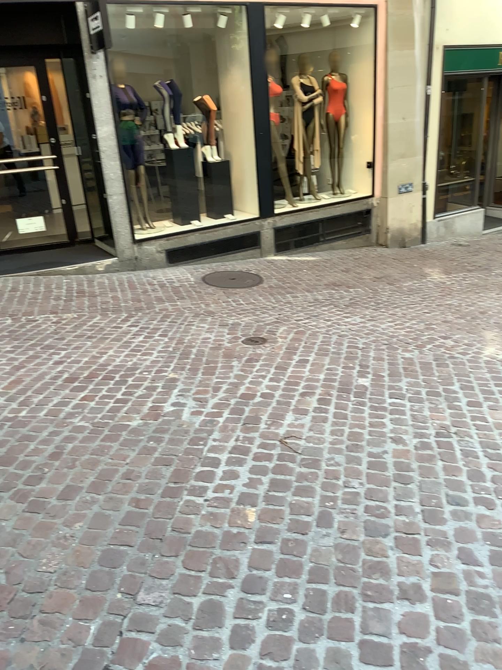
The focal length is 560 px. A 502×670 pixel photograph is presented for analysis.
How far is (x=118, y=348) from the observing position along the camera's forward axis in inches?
160

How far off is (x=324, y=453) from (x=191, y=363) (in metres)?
1.39

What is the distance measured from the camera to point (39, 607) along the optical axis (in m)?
1.84

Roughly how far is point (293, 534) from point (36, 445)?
4.48 feet

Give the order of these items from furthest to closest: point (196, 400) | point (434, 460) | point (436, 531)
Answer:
1. point (196, 400)
2. point (434, 460)
3. point (436, 531)

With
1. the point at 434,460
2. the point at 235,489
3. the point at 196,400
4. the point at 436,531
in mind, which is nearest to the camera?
the point at 436,531

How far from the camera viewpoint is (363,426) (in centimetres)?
287

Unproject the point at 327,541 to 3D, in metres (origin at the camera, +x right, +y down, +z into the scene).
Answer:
(0.28, 0.77, 2.05)

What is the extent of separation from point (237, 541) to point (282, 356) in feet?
6.34

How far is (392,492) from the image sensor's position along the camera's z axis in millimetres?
2326

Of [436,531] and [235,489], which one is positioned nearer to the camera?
[436,531]

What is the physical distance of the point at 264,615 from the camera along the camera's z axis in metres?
1.76

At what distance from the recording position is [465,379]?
3.46m

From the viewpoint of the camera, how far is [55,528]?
215 cm

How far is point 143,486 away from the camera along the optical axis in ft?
7.83

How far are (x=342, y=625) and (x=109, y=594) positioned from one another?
0.77 meters

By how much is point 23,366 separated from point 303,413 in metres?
1.96

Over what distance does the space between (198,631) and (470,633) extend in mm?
829

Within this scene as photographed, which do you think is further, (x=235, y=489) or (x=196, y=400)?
(x=196, y=400)

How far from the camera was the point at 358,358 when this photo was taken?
150 inches

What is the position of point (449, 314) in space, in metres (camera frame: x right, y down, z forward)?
(1.73, -0.17, 4.87)

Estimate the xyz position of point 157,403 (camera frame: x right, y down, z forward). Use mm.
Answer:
(-538, 396, 3146)

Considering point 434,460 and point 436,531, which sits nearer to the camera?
point 436,531
